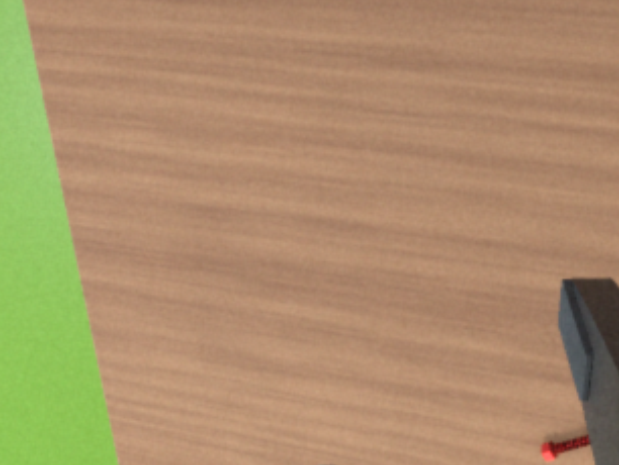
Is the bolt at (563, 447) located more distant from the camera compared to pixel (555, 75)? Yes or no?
yes
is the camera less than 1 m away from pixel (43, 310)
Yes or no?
no
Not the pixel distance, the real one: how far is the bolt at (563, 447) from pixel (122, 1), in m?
Somewhere around 0.166 m.
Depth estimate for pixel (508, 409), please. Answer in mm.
Looks like 265 mm.
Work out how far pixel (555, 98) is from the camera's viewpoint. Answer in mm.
217 mm from the camera.
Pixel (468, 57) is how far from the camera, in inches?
Its depth is about 8.7 in.
